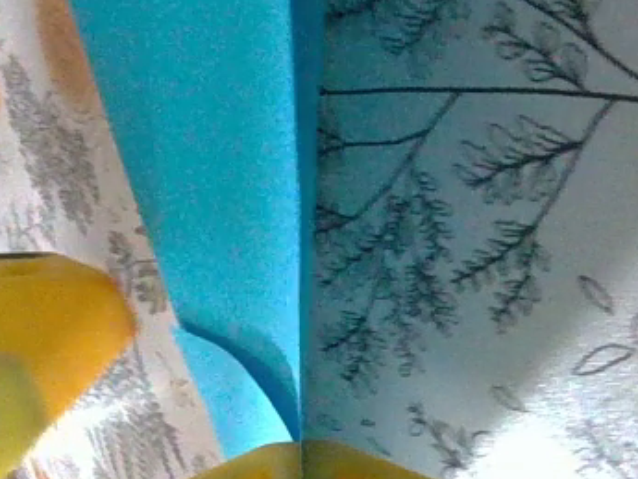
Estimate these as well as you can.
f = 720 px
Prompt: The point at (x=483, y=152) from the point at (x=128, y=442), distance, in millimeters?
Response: around 231mm

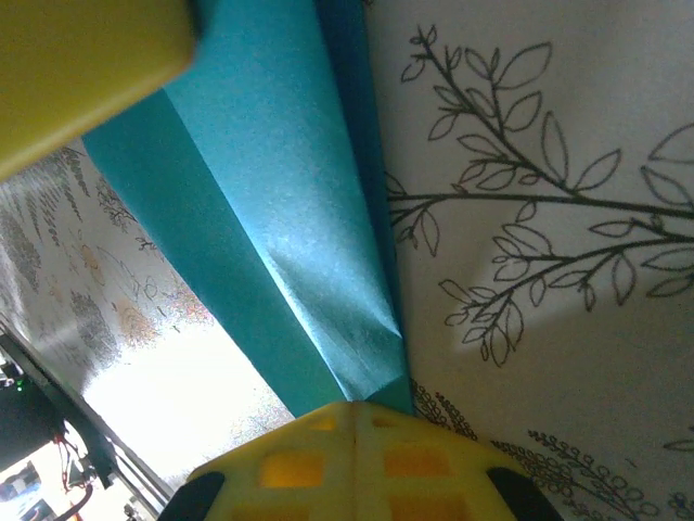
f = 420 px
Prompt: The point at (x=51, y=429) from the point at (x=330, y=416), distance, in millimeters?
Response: around 388mm

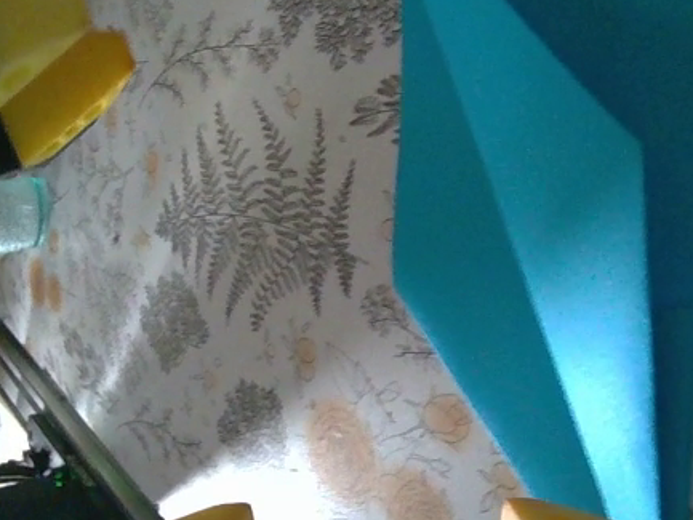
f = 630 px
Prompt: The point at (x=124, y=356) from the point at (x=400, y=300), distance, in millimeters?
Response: around 235mm

